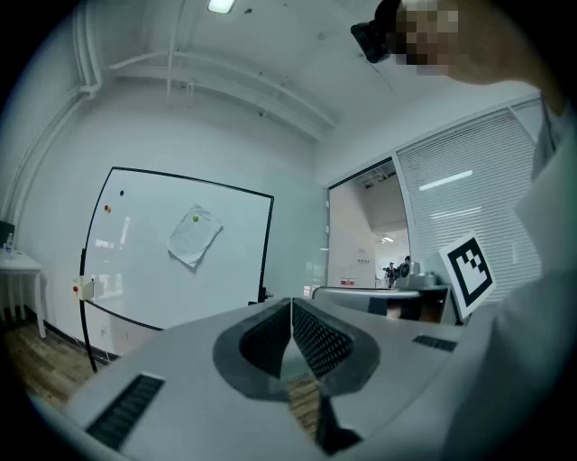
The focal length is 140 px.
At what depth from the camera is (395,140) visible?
101.6cm

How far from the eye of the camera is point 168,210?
598 mm

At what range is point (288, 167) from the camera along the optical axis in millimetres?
1887

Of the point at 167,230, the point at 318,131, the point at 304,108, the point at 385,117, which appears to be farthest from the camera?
the point at 318,131

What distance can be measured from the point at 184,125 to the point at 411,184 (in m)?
2.482

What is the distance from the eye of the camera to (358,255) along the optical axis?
228.4 centimetres

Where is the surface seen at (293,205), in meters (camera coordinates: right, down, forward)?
(0.045, -0.270, 1.512)

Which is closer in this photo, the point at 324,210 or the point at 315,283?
the point at 315,283

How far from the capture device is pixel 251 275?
724mm

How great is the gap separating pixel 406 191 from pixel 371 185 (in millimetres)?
2056

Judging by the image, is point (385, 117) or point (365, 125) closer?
point (385, 117)

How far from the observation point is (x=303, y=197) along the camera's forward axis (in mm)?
1596

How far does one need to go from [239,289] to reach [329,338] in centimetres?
74.2

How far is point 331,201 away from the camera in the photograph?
1816mm

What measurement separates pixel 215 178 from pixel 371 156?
5.608 ft

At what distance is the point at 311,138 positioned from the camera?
7.062 feet

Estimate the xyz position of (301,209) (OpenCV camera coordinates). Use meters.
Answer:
(0.140, -0.236, 1.554)

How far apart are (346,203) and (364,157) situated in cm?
112.7

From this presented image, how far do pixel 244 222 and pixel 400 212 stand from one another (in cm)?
274.0

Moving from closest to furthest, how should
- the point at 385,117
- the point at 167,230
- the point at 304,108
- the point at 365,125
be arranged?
the point at 167,230 → the point at 385,117 → the point at 365,125 → the point at 304,108

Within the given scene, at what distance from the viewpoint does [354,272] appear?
2.125m

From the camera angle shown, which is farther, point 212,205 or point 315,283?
point 315,283

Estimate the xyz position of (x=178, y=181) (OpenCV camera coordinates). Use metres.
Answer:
(-0.647, -0.284, 0.643)
